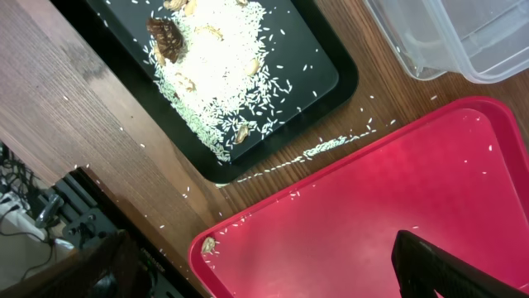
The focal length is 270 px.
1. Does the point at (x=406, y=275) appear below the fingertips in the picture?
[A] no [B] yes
B
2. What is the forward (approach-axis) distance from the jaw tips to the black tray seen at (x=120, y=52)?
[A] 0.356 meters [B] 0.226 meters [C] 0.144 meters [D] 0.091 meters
B
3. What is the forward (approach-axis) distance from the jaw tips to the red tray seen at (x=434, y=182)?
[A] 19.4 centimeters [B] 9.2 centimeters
A
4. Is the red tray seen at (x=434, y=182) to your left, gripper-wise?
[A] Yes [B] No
B
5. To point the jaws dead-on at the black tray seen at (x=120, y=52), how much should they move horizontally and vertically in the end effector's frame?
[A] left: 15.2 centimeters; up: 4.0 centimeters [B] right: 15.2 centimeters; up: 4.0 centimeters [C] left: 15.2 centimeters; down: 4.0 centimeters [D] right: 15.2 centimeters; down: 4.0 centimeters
A
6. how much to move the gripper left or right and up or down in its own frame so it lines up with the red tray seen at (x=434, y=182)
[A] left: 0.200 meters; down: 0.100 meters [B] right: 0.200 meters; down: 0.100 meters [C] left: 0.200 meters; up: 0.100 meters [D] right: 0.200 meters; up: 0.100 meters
B
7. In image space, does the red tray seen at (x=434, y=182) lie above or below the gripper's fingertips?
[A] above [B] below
A
